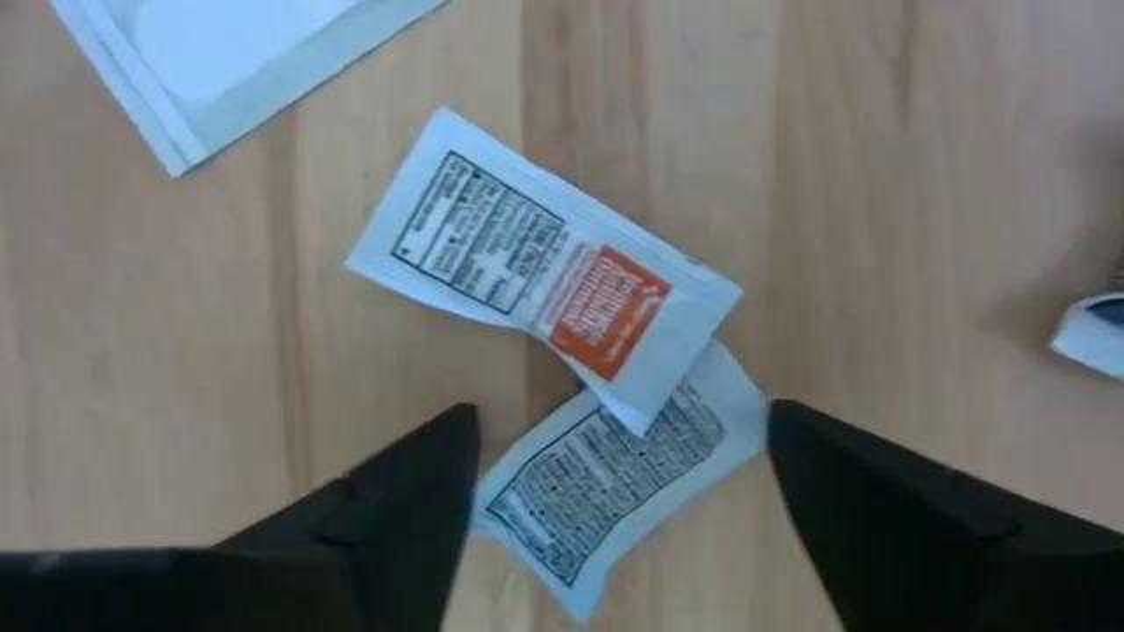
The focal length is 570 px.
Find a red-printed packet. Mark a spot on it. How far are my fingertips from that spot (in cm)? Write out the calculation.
Where the fingertips would meet: pixel (619, 420), depth ≈ 11.0 cm
Red-printed packet: pixel (489, 239), depth ≈ 10.3 cm
Forward = object depth - fingertip depth = 10.3 - 11.0 = -0.7 cm
Right of the fingertips ≈ -2.4 cm
Down from the fingertips ≈ -3.4 cm
Total distance = √(forward² + right² + down²) = √((-0.7)² + (-2.4)² + (-3.4)²) = 4.2 cm
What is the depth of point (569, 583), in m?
0.115
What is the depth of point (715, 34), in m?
0.100
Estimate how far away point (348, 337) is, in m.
0.107
